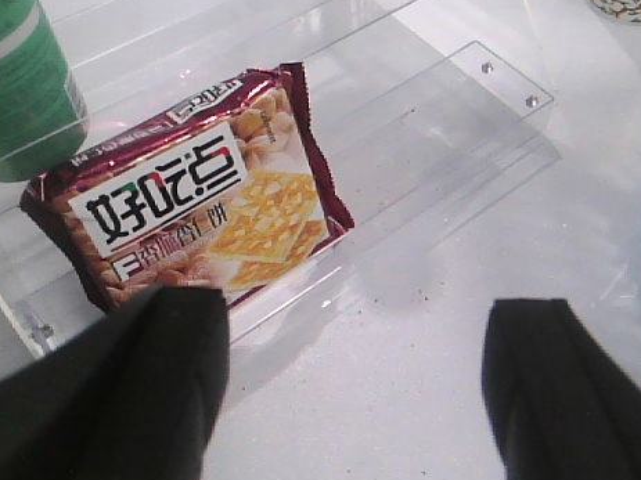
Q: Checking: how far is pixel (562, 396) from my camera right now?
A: Approximately 0.088 m.
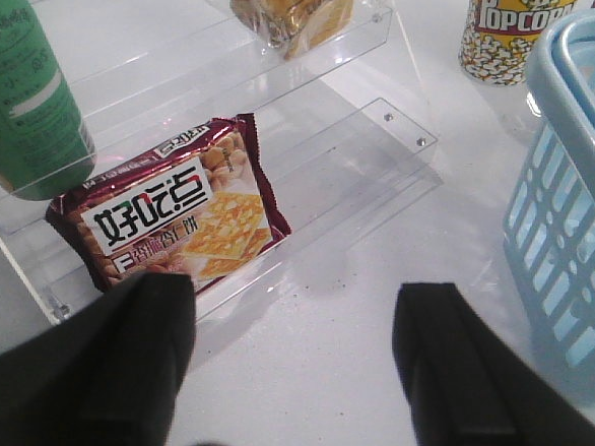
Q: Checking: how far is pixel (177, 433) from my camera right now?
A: Approximately 0.349 m.
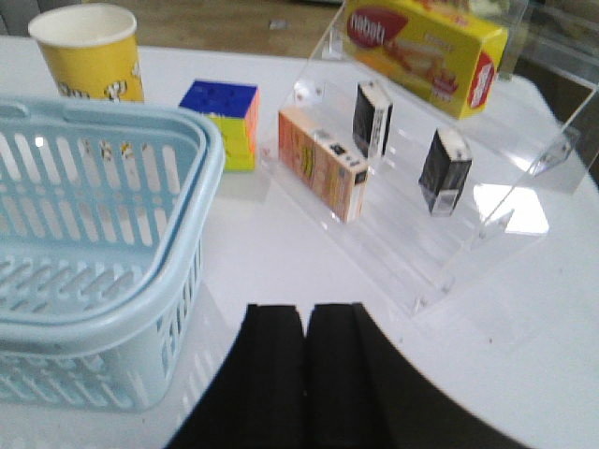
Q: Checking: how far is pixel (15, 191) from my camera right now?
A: Approximately 0.452 m.
